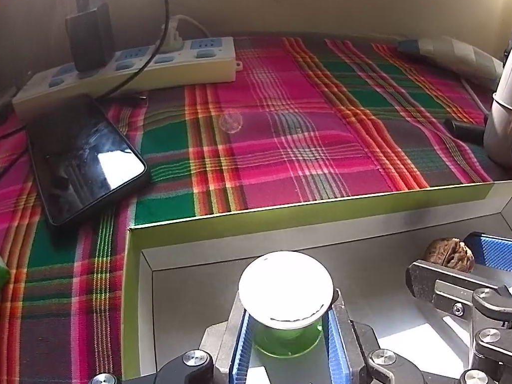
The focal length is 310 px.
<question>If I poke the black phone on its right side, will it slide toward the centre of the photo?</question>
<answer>no</answer>
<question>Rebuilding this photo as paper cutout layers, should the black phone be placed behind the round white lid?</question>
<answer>yes</answer>
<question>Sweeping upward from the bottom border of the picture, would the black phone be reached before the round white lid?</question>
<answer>no</answer>
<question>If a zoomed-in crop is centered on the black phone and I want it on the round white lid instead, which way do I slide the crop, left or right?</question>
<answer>right</answer>
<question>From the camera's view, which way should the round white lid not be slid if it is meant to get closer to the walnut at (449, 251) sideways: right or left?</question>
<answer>left</answer>
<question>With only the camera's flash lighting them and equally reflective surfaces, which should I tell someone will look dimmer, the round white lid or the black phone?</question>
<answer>the black phone</answer>
